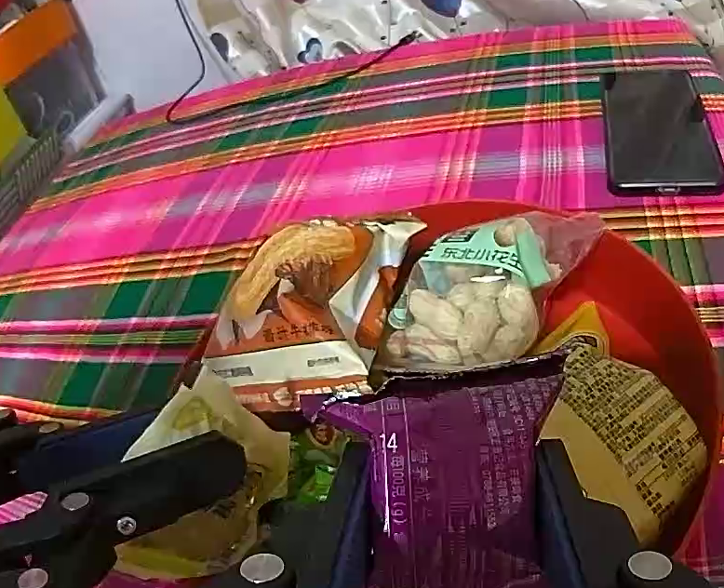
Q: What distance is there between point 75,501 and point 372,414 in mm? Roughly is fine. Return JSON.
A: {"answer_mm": 73}
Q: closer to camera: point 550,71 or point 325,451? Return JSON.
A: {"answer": "point 325,451"}
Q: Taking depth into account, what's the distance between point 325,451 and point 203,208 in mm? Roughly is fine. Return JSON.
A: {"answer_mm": 311}
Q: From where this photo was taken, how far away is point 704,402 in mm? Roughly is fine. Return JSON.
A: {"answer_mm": 161}
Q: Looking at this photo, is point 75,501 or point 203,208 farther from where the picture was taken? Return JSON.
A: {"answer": "point 203,208"}
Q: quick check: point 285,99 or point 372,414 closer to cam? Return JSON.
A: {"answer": "point 372,414"}
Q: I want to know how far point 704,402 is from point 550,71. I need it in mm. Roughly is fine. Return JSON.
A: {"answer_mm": 380}
